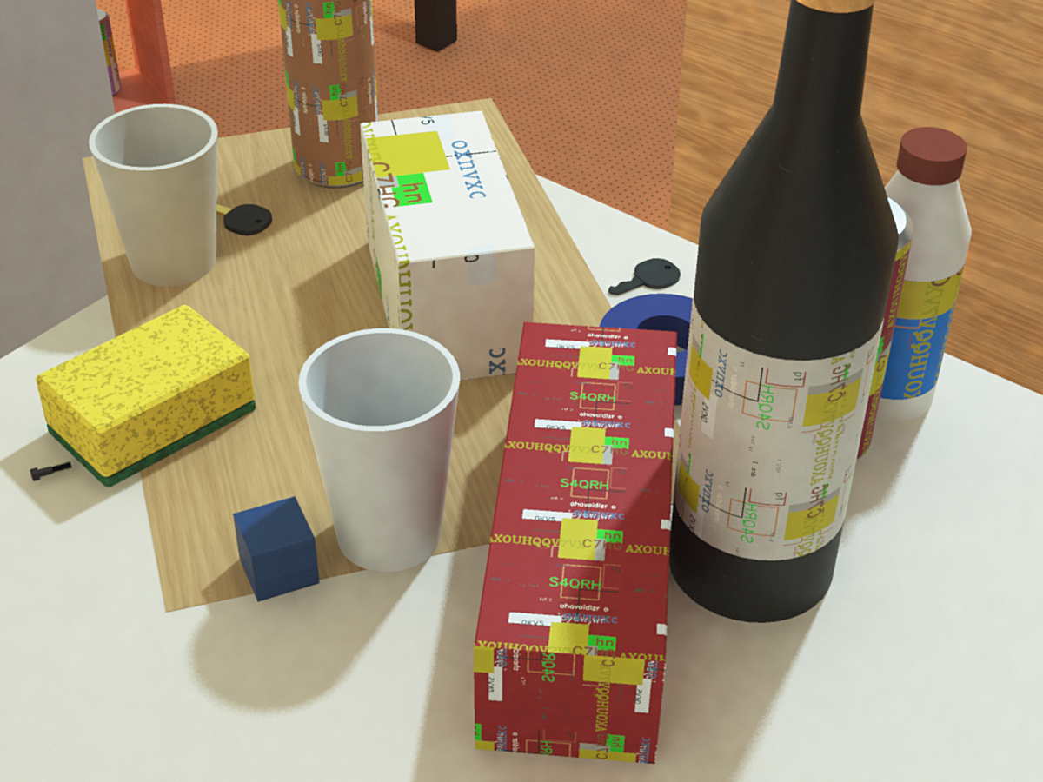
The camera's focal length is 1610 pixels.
Between the key @ (649, 276) and the cup @ (386, 462), the lens is nearest to the cup.
In the comparison between the box @ (448, 238) and point (703, 520), the closer to the camera is point (703, 520).
When point (667, 505) and point (420, 227) are compared by camera distance, the farther is point (420, 227).
